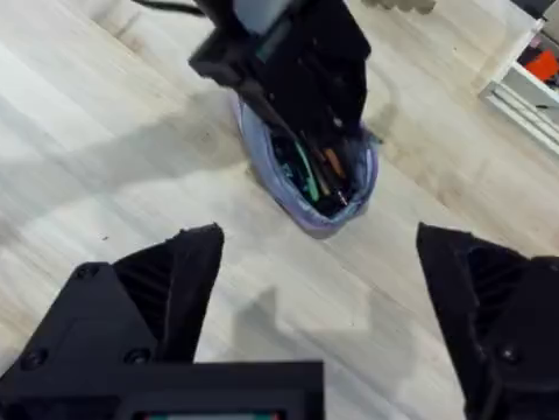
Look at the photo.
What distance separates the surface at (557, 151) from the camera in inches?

20.6

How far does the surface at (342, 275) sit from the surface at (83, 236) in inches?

11.4

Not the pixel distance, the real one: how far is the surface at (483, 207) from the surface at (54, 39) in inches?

22.0

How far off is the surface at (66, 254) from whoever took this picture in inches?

18.9

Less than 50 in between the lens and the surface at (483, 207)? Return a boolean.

True

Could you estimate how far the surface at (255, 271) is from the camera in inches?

19.1

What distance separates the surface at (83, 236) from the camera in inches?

19.1

